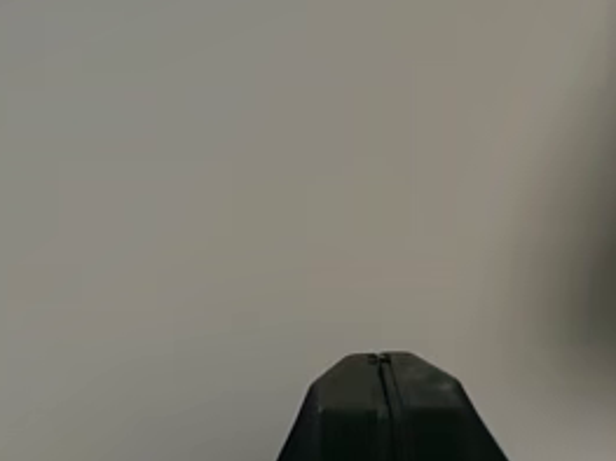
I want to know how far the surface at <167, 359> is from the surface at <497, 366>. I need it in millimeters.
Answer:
about 74 millimeters
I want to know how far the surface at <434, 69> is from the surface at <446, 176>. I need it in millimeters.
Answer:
about 35 millimeters
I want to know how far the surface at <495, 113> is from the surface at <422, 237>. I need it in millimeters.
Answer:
about 40 millimeters
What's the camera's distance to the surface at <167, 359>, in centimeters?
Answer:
about 20.9 centimeters
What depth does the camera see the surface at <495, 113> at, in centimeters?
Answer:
about 23.4 centimeters
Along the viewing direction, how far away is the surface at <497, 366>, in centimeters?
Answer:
about 19.7 centimeters
